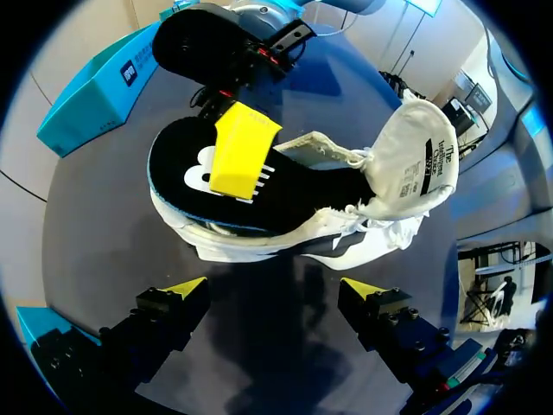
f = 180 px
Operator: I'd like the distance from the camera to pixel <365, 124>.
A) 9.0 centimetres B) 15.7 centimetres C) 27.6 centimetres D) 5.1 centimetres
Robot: C) 27.6 centimetres
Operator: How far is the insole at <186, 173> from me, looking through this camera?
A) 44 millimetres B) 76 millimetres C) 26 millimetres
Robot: B) 76 millimetres
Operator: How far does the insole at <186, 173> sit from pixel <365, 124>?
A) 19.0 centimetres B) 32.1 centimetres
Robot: B) 32.1 centimetres
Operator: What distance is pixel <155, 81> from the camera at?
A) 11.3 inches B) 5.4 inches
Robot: A) 11.3 inches
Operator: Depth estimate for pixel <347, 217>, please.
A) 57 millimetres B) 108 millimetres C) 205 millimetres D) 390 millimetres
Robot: B) 108 millimetres
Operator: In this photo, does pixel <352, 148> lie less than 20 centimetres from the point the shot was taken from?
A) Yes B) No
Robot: B) No
